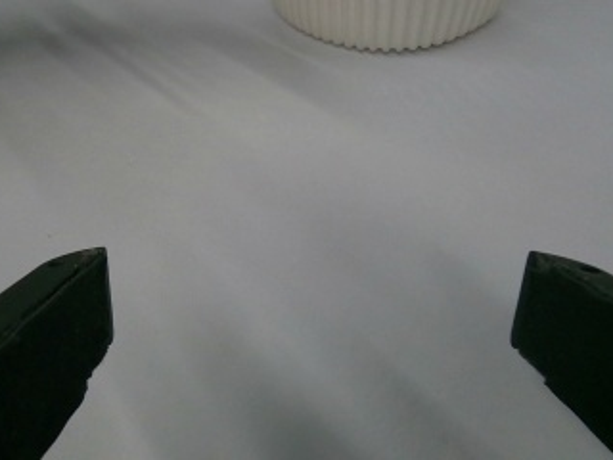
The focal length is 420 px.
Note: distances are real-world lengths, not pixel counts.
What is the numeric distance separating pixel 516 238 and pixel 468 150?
0.157ft

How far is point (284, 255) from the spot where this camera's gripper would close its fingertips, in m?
0.05

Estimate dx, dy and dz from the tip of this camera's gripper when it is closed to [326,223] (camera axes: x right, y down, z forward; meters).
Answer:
(0.009, -0.009, 0.057)

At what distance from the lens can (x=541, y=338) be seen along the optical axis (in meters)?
0.09

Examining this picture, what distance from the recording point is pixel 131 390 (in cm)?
13.4

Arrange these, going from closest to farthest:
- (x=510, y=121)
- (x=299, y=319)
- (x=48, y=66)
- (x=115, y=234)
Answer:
(x=299, y=319)
(x=115, y=234)
(x=510, y=121)
(x=48, y=66)

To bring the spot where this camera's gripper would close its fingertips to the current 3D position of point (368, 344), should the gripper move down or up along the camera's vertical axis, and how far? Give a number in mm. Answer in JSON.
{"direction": "down", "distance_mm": 31}

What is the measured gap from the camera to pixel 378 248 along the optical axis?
0.530 ft

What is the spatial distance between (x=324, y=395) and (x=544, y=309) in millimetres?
70

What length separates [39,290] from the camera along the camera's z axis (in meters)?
0.06

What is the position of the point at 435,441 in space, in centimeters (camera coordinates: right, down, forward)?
(3.6, 6.0, 12.1)

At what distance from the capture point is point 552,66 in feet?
0.72

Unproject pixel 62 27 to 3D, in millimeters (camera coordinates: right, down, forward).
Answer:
(-184, -153, 297)

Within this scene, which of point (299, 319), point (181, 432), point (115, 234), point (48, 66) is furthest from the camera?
point (48, 66)

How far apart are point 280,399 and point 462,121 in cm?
14.8

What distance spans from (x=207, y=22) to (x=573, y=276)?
275 millimetres

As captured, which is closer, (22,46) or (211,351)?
(211,351)

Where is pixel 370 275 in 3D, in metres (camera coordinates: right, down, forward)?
(0.023, 0.016, 0.155)

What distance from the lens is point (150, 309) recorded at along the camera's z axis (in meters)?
0.15

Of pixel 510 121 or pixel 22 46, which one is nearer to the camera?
pixel 510 121

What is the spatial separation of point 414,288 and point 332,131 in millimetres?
89

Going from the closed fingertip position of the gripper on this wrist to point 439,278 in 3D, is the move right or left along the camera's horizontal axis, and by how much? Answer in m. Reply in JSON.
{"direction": "right", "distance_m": 0.048}

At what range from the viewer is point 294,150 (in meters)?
0.20

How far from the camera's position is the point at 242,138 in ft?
0.67

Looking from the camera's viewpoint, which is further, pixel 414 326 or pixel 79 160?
pixel 79 160

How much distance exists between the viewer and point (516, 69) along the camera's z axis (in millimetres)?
218

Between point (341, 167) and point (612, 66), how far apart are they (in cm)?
14.4
